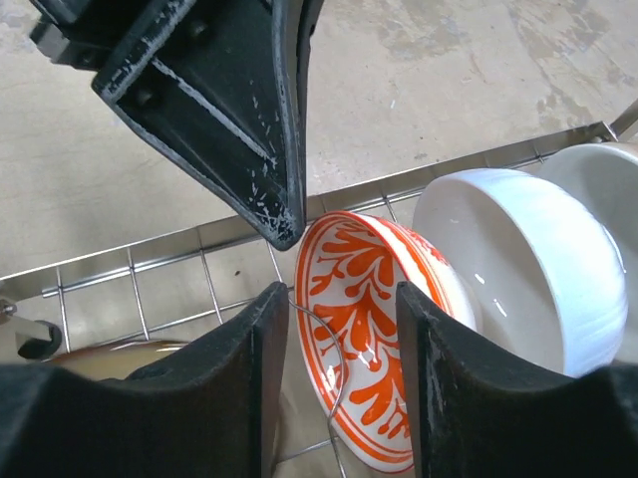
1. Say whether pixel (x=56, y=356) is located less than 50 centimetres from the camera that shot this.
yes
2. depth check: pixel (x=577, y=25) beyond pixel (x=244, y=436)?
yes
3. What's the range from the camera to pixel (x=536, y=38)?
39.2 centimetres
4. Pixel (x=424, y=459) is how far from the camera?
10.8 centimetres
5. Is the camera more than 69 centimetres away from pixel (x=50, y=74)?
no
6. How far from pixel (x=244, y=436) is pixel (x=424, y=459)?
4.7 centimetres
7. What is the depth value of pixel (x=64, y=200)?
31.4 centimetres
